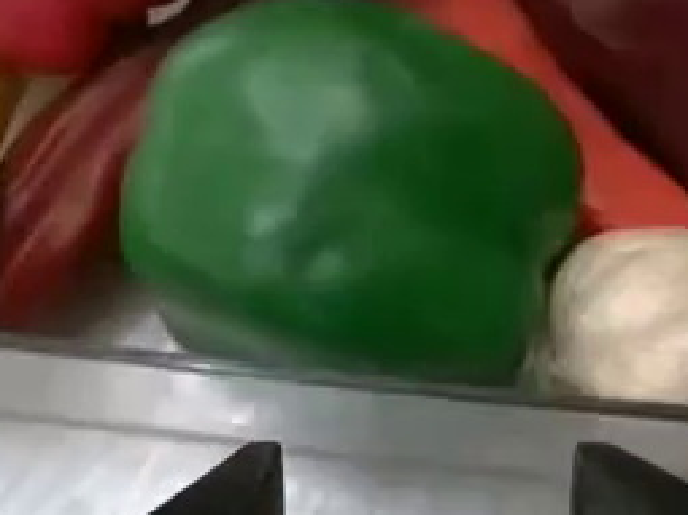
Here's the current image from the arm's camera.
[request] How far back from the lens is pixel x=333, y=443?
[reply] Pixel x=333, y=443 sits about 20.1 centimetres away.
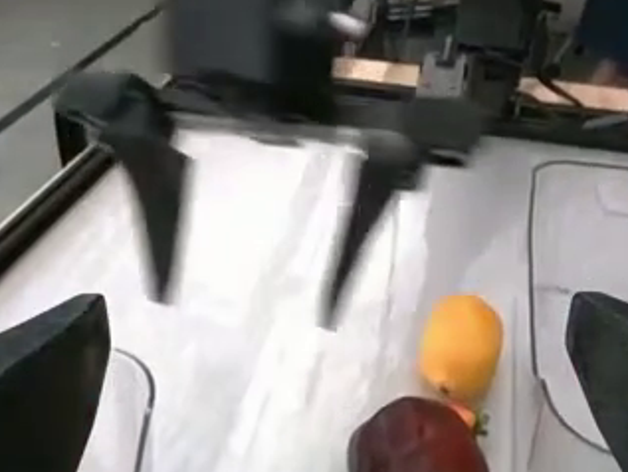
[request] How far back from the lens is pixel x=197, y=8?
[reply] Pixel x=197, y=8 sits about 22.0 centimetres away.
